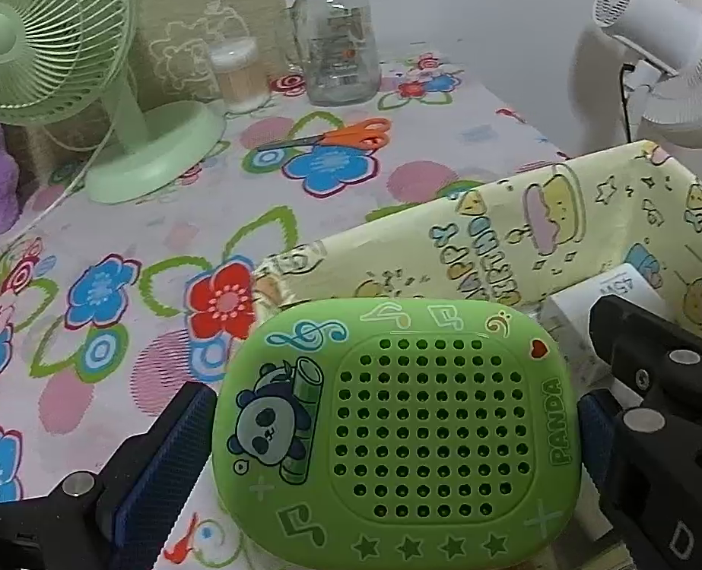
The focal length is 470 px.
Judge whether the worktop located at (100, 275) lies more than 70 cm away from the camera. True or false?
false
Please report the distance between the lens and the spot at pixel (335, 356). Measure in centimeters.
11.7 cm
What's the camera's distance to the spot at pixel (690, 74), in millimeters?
462 mm
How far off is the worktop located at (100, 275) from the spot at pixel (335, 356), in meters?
0.310 m
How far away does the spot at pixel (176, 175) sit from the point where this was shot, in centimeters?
42.2 cm
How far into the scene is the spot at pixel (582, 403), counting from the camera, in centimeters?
10.2 cm
